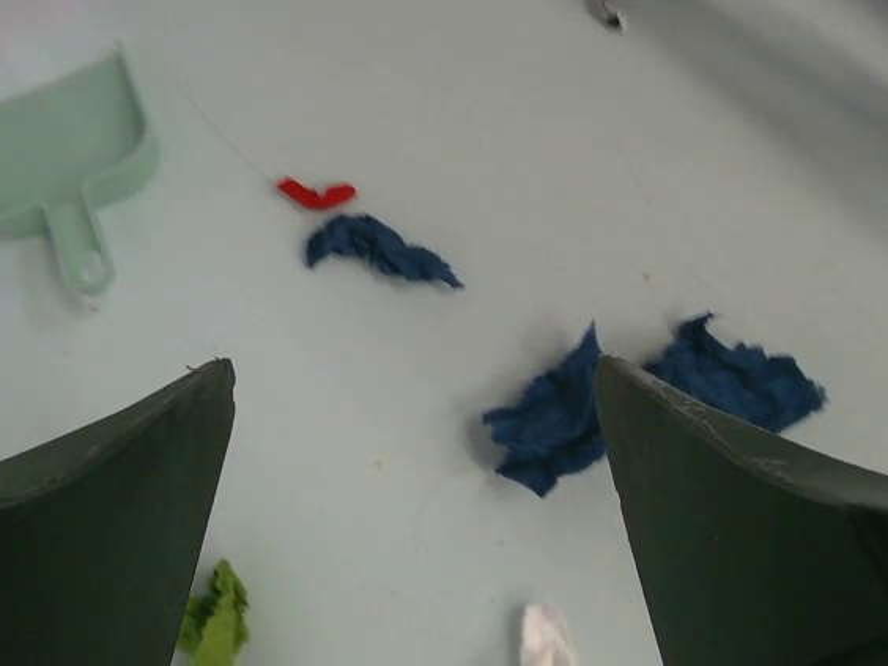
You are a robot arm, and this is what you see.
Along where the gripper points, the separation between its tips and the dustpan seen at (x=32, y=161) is 10.6 in.
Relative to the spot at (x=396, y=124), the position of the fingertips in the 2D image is lower.
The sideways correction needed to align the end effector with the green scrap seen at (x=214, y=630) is 4.0 in left.
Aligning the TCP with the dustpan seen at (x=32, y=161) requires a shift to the left.
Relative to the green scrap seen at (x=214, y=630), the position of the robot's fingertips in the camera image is higher.
